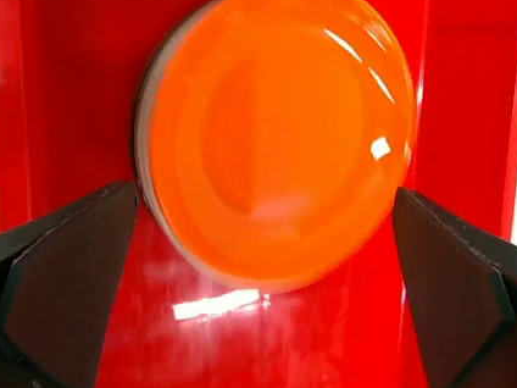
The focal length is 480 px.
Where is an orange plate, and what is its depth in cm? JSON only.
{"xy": [281, 132], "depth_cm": 24.7}
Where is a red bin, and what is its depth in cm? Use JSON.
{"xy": [463, 28], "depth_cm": 32.0}
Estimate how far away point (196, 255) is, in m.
0.223
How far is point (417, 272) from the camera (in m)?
0.121
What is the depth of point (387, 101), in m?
0.269
